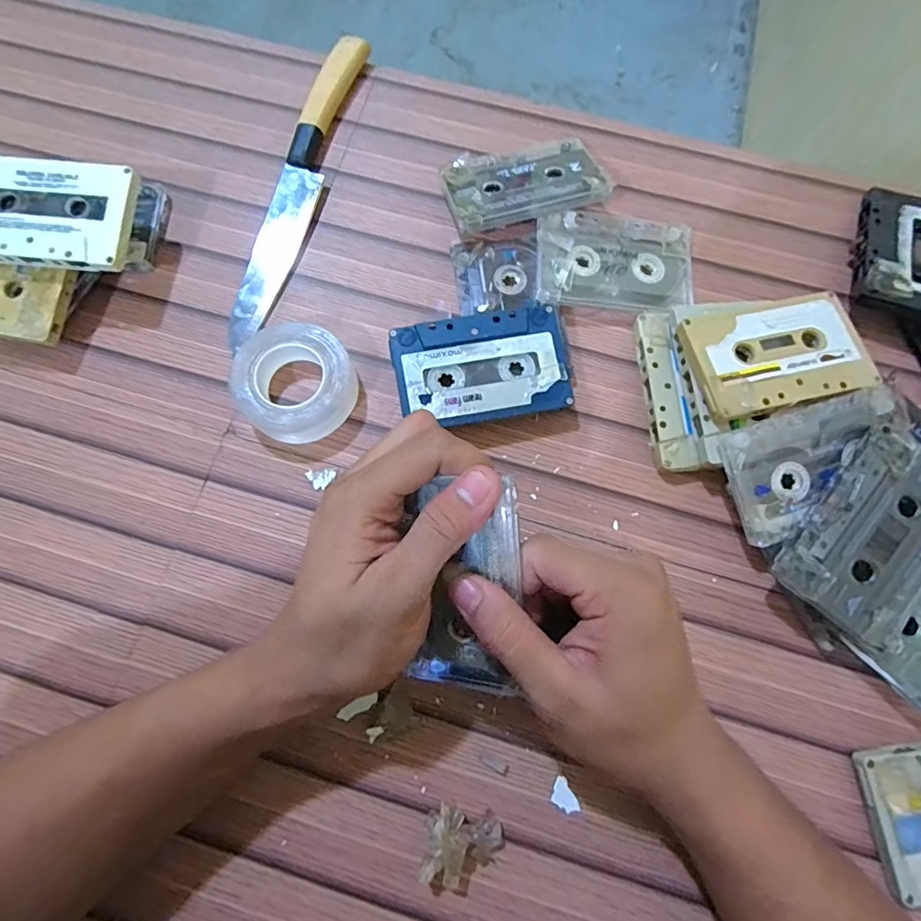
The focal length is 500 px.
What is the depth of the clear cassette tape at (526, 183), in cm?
33.0
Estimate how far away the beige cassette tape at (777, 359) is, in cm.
28.7
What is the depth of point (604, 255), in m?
0.315
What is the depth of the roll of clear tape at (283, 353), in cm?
30.1
